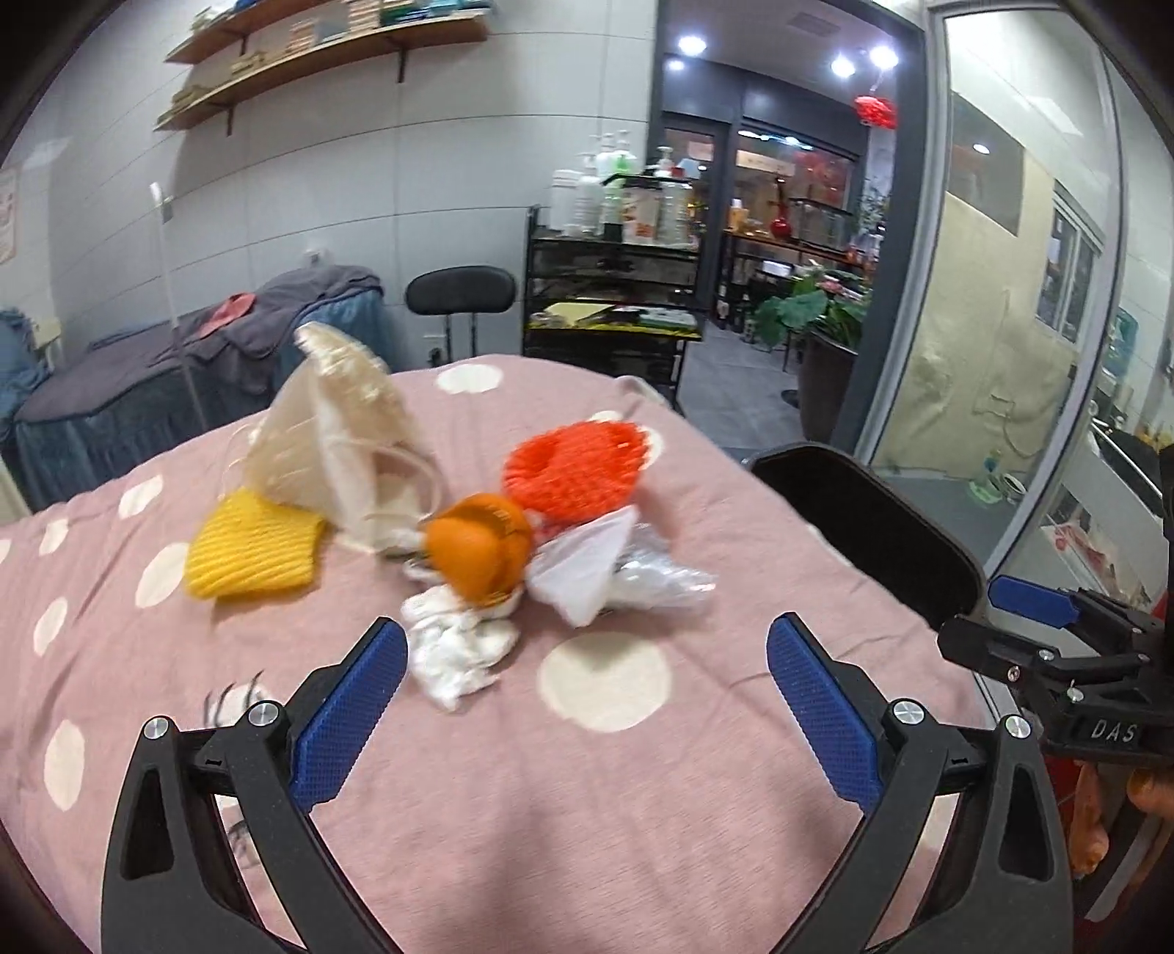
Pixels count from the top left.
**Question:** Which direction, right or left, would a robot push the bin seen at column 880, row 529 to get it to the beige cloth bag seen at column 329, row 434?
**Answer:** left

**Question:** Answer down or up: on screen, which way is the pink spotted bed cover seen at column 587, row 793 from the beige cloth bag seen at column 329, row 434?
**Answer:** down

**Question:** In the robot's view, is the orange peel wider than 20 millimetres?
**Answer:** yes

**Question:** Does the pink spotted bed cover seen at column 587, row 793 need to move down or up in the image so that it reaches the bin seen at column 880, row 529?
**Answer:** up

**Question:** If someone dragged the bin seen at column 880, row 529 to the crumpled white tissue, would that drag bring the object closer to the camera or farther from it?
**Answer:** closer

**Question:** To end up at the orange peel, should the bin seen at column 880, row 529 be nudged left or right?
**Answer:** left

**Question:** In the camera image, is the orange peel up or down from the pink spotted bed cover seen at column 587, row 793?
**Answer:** up

